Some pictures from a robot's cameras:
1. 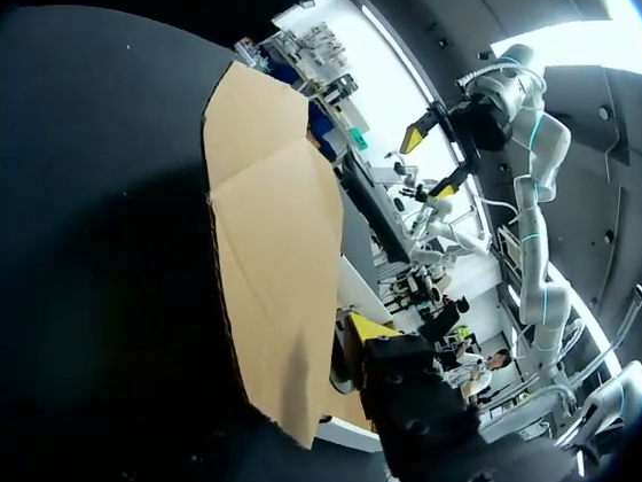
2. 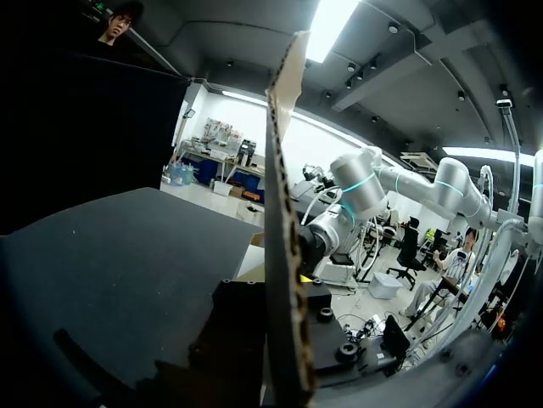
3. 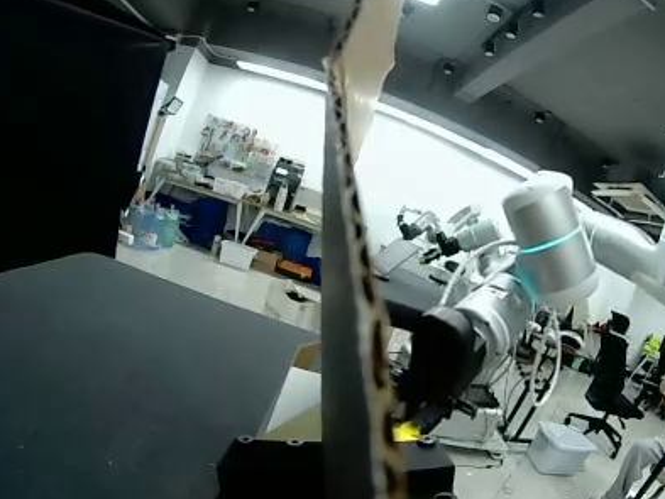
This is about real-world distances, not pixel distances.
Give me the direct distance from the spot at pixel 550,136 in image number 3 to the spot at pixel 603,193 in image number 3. 3.7 feet.
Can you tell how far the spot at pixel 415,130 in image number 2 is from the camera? 11.1 feet.
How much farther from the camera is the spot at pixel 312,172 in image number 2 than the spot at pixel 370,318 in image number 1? 6.2 feet.
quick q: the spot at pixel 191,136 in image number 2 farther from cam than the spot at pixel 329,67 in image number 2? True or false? True.
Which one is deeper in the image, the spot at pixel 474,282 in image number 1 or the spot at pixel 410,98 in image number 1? The spot at pixel 474,282 in image number 1.
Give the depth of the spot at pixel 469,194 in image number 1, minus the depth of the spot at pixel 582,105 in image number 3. 3.9 feet.
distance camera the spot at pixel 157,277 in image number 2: 0.9 feet.
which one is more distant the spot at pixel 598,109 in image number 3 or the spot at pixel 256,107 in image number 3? The spot at pixel 256,107 in image number 3.
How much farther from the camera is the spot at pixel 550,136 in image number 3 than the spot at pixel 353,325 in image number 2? 10.3 feet.
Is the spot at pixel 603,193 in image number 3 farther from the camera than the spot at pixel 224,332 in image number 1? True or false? True.
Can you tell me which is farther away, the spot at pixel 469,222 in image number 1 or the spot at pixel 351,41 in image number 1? The spot at pixel 469,222 in image number 1.
